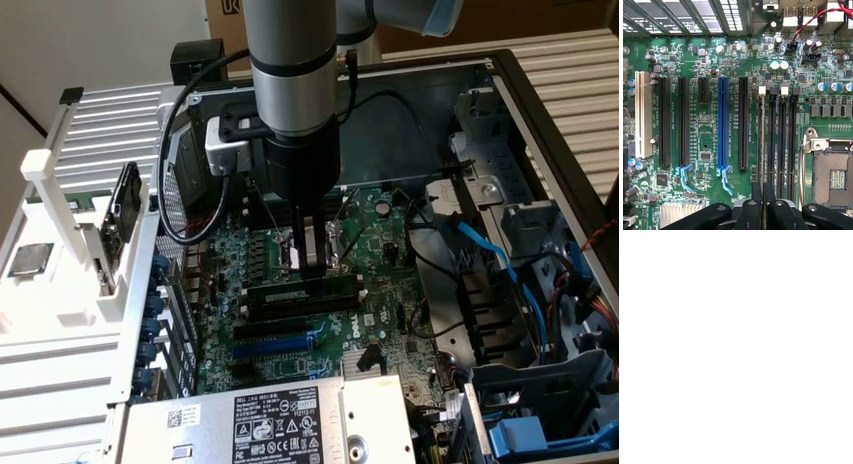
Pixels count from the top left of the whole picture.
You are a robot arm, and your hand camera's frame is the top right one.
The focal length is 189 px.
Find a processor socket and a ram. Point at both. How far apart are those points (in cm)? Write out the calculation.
Processor socket: pixel (839, 177), depth ~ 19.0 cm
Ram: pixel (762, 144), depth ~ 19.2 cm
Gap in the image plane ~ 8.6 cm
Depth gap = 19.2 - 19.0 = 0.2 cm
Total distance = sqrt(gap in the image plane**2 + depth gap**2) = sqrt(8.6**2 + 0.2**2) = 8.6 cm
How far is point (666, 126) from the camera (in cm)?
19.5
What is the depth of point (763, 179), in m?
0.19
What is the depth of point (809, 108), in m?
0.19
